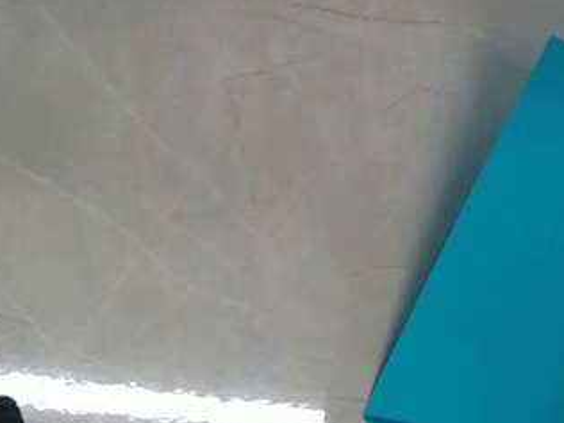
1. How far is point x=284, y=68 from me, looking through this camera?
0.142 m
2. How far from the camera would you say point x=175, y=93 is?
0.138 m
3. From this vantage point, how far off is point x=68, y=31?
0.130 m
4. Would you say point x=357, y=389 lies more than 0.07 m from where the camera is? Reply YES or NO.
YES
